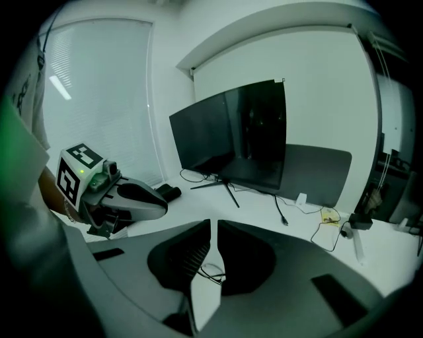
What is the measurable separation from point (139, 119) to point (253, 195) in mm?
973

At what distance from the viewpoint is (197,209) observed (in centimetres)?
43.9

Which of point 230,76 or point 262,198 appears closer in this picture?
point 262,198

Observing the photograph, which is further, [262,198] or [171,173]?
[171,173]

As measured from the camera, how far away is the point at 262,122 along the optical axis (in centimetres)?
29.1

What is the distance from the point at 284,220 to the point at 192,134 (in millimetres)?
570

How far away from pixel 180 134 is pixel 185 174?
372mm

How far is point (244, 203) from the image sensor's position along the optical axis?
43.6 cm

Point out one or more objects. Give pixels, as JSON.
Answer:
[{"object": "glasses", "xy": [210, 271]}]

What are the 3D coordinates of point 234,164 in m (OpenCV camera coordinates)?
(0.086, -0.020, 0.426)

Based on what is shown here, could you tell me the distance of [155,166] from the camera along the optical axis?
79.2 centimetres

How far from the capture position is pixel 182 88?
0.793 metres

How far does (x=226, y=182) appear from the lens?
23.53 inches

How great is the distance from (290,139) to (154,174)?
1044 millimetres

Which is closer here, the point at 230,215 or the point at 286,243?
the point at 286,243

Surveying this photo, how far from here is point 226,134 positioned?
392mm

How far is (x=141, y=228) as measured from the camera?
33.6 cm

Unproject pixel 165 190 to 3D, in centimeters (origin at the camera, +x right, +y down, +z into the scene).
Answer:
(-27.6, 11.9, 52.6)
